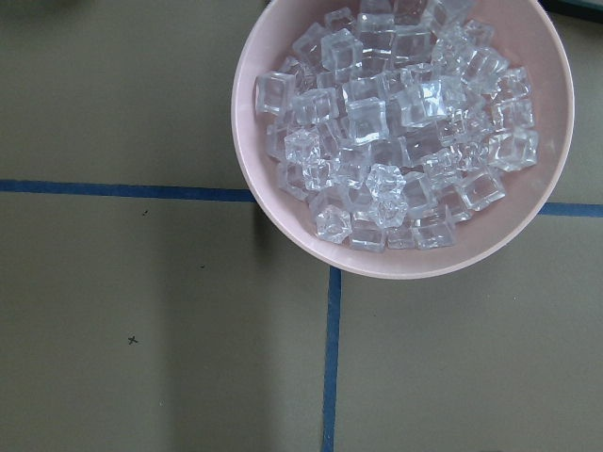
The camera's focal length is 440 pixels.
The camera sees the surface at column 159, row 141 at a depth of 36.0 cm.
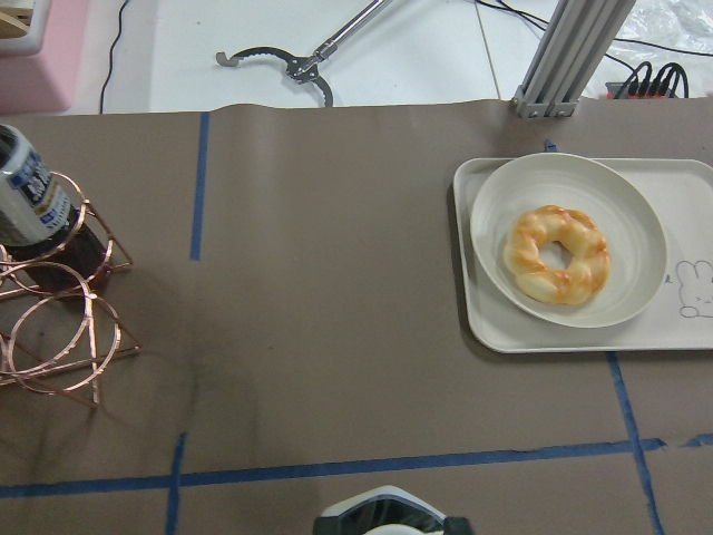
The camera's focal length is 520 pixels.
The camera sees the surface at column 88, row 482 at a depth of 42.5 cm.
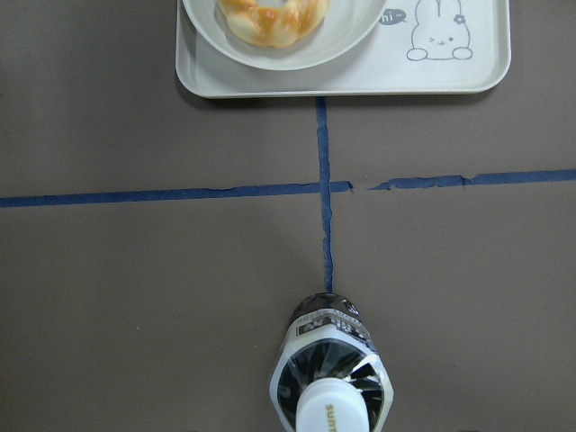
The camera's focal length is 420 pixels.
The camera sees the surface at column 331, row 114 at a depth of 39.5 cm.
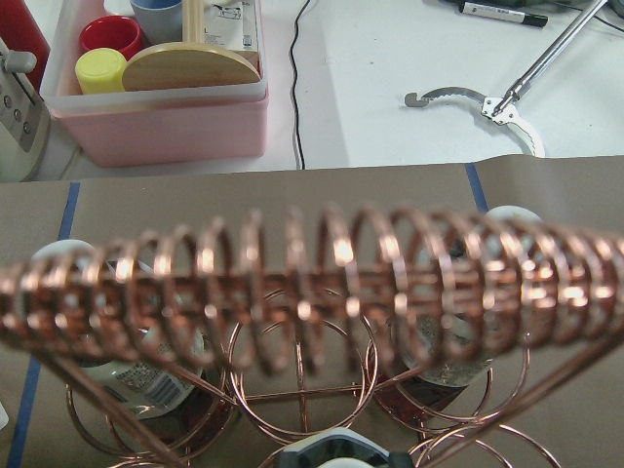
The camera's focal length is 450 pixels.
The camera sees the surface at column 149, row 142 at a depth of 54.4 cm.
